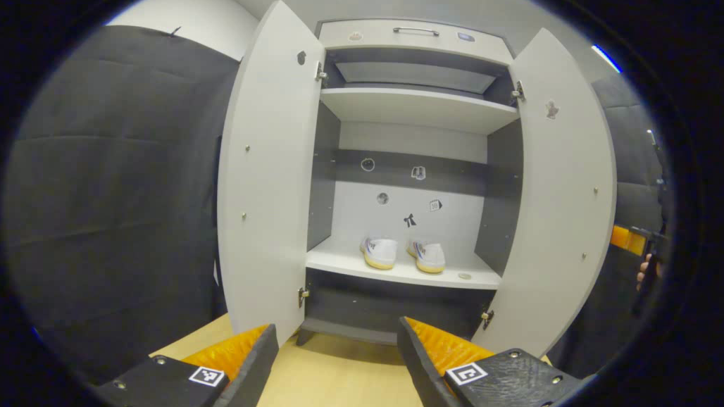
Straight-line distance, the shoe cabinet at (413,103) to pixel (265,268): 56 cm.
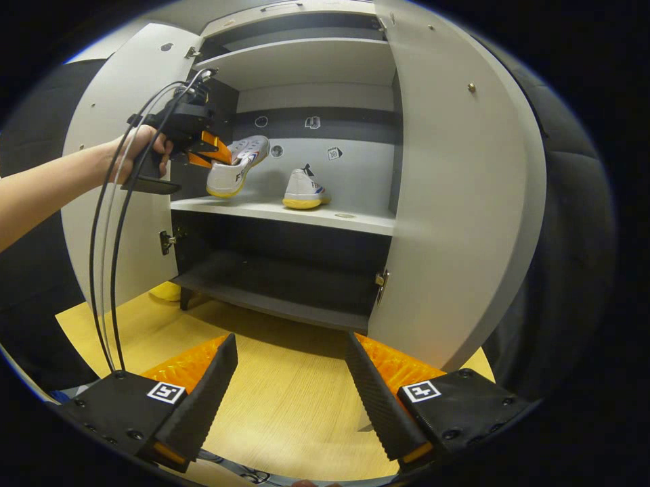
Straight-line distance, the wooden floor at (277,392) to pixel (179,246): 42 cm.
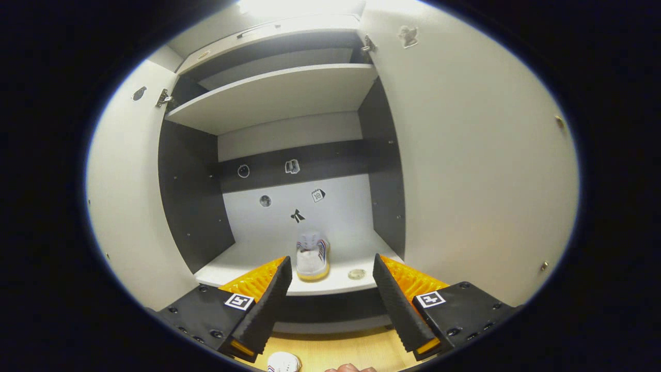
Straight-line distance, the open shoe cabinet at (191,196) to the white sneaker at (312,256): 35 cm.
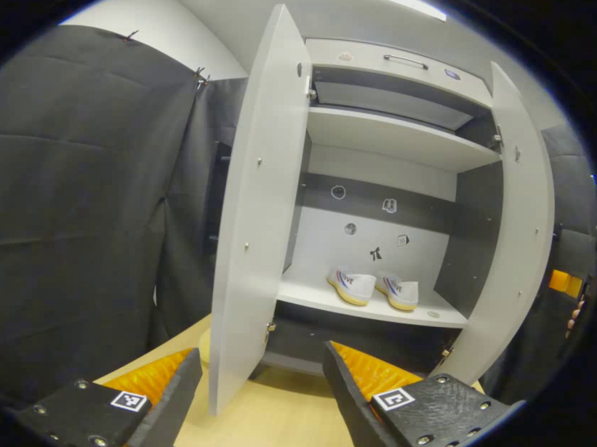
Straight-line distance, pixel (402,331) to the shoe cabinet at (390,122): 82 cm.
